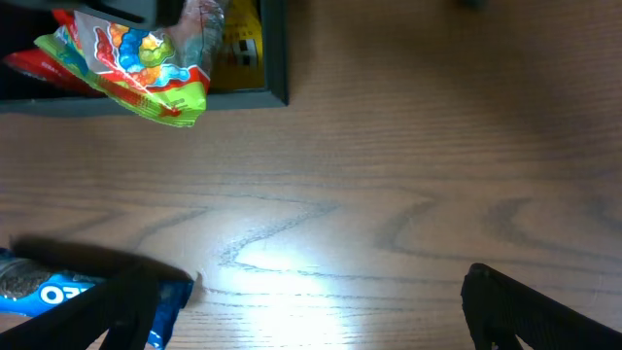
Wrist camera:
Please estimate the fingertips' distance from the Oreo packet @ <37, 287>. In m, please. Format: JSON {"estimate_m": 0.277}
